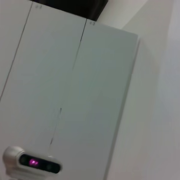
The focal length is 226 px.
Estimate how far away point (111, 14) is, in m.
2.38
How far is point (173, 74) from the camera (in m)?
0.93
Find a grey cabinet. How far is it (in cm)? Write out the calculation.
Location: (78, 93)
Endpoints: (6, 84), (119, 120)
Span in pixels = sqrt((119 - 6)^2 + (120 - 84)^2) = 119 px
Physical span ≈ 71.0 cm
Depth = focal length * physical span / span in pixels = 226 * 71.0 / 119 = 134.8 cm
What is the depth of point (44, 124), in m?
1.35
